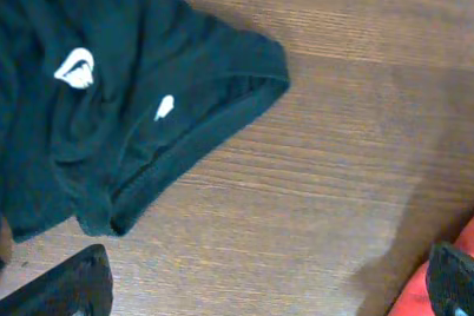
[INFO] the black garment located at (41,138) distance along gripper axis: 7 in
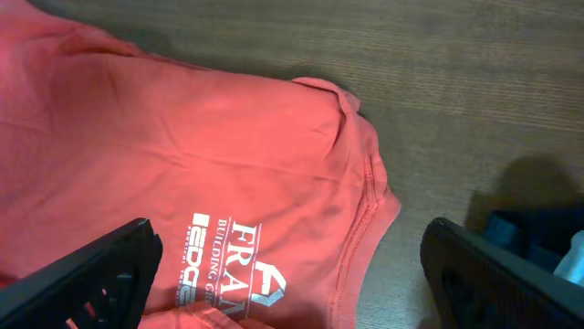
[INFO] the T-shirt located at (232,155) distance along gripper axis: 7 in
